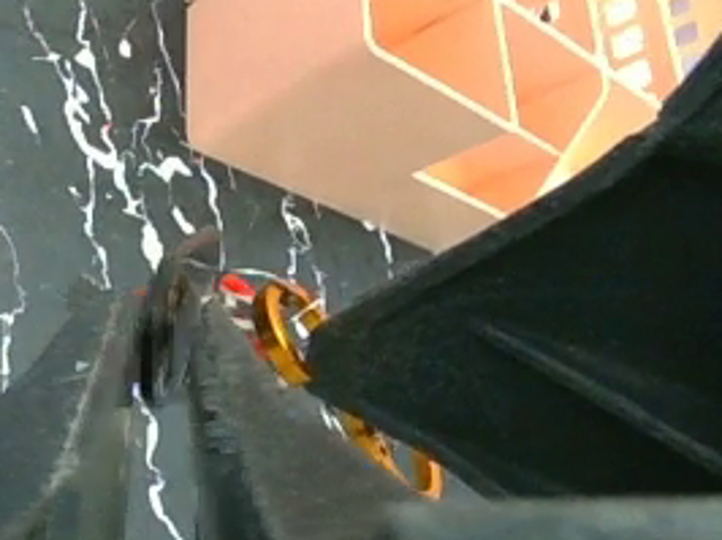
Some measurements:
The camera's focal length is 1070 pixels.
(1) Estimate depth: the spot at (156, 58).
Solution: I'd say 39.3 centimeters.
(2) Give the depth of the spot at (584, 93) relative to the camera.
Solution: About 47.8 centimeters.
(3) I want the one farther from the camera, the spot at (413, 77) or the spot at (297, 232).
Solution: The spot at (297, 232) lies farther out.
